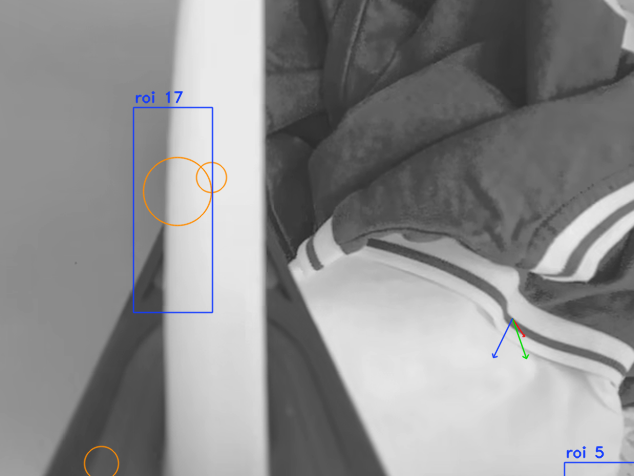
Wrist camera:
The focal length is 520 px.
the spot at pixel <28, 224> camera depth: 22 cm.
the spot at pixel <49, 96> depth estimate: 22 cm.
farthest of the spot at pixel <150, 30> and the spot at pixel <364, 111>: The spot at pixel <150, 30>.
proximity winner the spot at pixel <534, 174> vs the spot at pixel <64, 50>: The spot at pixel <534, 174>.
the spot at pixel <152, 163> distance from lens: 24 cm.
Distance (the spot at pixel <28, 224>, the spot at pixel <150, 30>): 11 cm.
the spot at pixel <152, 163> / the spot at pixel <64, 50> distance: 7 cm.
